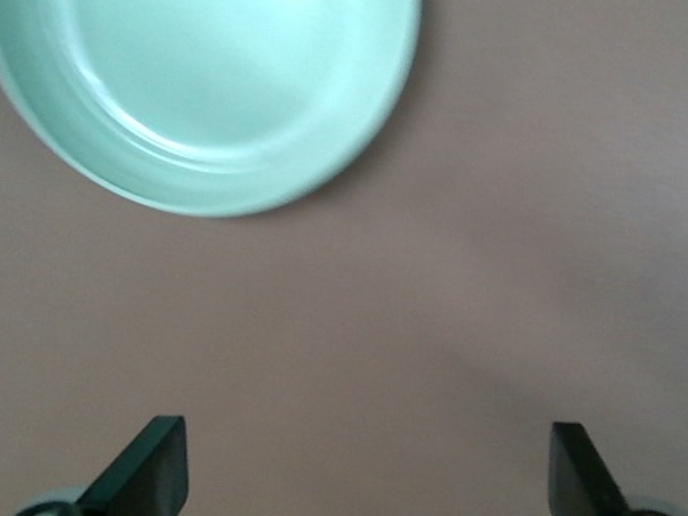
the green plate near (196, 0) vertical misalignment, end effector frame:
up 15.3 cm
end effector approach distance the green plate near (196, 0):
13.9 cm
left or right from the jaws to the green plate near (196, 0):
left
